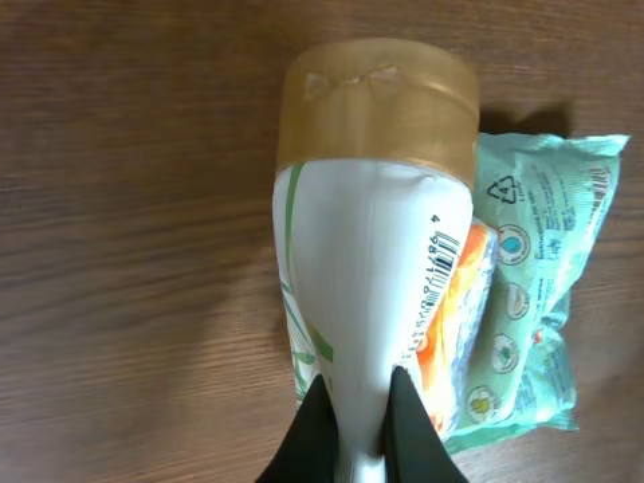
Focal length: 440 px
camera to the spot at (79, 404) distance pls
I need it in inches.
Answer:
6.2 in.
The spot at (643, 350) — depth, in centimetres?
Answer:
22.4 cm.
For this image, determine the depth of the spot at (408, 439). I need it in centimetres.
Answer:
6.6 cm.
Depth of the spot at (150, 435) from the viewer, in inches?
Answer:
6.5 in.
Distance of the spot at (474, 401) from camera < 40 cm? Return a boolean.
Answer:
True
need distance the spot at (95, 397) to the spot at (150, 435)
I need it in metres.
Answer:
0.024 m.
